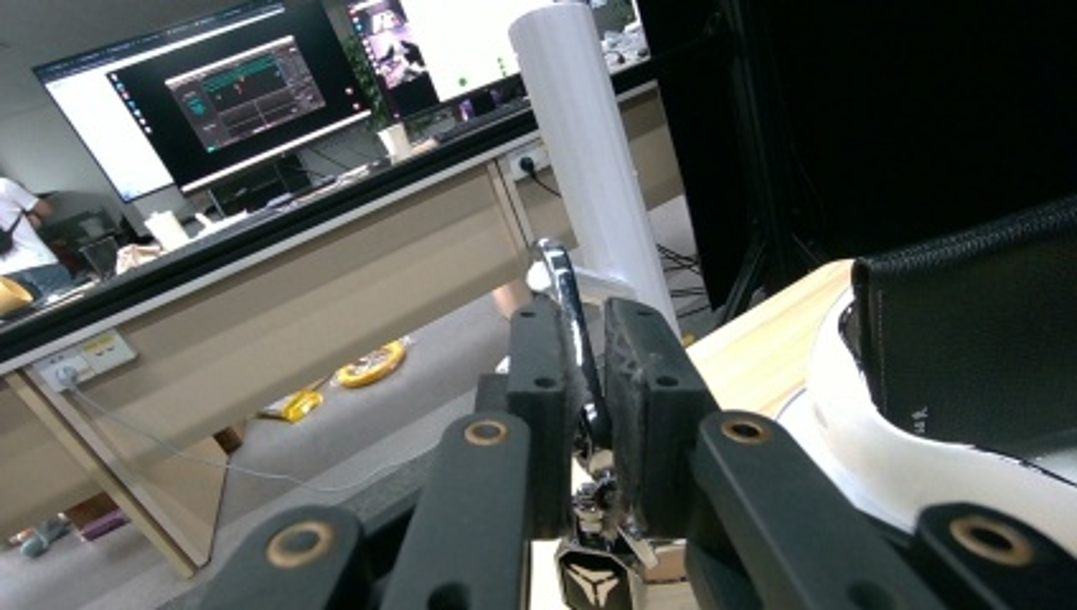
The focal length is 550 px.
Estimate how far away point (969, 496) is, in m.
0.194
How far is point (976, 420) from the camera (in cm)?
22.6
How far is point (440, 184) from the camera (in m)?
1.572
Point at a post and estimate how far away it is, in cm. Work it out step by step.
Location: (585, 141)
Endpoints: (556, 184), (632, 162)
Size in the image = √((632 - 556)² + (184 - 162)²) = 79 px
Real size ≈ 2.1 cm
Distance = focal length · real size / size in the image = 550 · 2.1 / 79 = 14.6 cm
